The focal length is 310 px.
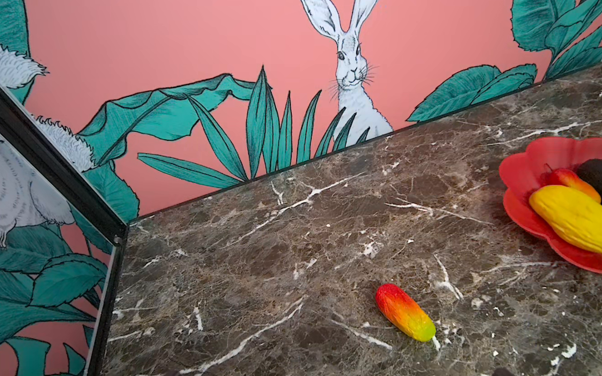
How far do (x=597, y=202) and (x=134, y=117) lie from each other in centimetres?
71.2

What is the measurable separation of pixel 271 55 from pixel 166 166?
0.278 m

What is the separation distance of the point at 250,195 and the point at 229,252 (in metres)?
0.127

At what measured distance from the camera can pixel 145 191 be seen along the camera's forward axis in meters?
0.641

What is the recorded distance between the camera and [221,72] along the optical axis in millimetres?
557

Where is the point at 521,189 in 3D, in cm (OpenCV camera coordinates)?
(34.2, 0.2, 43.6)

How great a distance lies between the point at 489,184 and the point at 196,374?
1.697 ft

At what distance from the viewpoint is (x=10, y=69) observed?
0.492 m

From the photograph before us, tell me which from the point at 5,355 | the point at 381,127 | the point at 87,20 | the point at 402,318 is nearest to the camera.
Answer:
the point at 402,318

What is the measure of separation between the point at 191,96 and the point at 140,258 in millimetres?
278

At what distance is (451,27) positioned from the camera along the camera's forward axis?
58.6 cm

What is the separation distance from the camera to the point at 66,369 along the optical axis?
1.483 feet

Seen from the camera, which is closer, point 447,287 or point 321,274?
point 447,287

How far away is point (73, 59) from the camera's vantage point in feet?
1.655

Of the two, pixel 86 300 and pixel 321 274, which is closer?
pixel 321 274

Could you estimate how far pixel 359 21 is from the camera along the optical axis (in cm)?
55.4

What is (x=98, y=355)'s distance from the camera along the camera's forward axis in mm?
457

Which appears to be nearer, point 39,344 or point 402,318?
point 402,318

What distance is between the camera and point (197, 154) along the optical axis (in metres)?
0.624

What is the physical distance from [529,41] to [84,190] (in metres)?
0.920

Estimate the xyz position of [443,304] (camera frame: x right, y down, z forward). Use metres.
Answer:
(0.186, 0.142, 0.368)

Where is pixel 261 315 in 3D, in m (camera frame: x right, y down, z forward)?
(-0.053, 0.167, 0.425)

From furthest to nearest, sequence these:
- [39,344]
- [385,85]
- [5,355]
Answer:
1. [385,85]
2. [39,344]
3. [5,355]
